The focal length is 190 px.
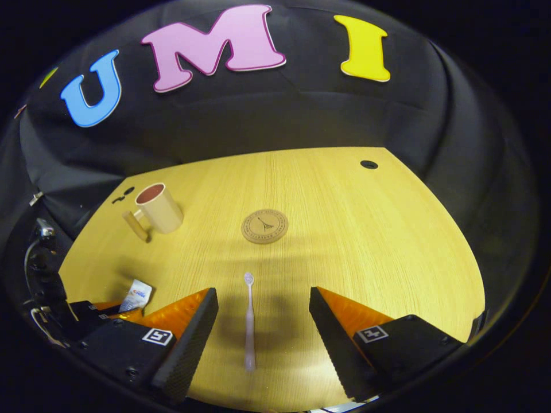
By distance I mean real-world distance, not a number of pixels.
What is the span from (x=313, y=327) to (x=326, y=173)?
1.309ft

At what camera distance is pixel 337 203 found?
14.79 inches

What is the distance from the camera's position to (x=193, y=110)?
42.8 centimetres

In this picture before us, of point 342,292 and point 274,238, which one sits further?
point 274,238

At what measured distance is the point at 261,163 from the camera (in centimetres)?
54.9

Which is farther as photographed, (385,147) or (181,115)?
(385,147)

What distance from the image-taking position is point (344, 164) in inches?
19.53

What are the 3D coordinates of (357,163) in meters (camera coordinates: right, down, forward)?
(0.246, -0.145, 0.495)

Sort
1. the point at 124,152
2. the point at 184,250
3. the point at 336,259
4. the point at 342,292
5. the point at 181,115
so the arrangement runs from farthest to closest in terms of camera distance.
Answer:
1. the point at 124,152
2. the point at 181,115
3. the point at 184,250
4. the point at 336,259
5. the point at 342,292

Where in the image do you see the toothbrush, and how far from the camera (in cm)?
(249, 321), 20.4 cm

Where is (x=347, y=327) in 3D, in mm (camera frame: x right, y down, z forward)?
(44, 78, 78)

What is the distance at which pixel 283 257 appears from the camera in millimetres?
291

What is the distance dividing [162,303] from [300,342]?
230 mm

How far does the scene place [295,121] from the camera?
0.49 metres

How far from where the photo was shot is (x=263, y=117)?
0.48 metres

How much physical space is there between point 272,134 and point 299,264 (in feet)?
1.44

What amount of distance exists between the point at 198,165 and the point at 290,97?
397 millimetres

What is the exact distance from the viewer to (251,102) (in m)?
0.43
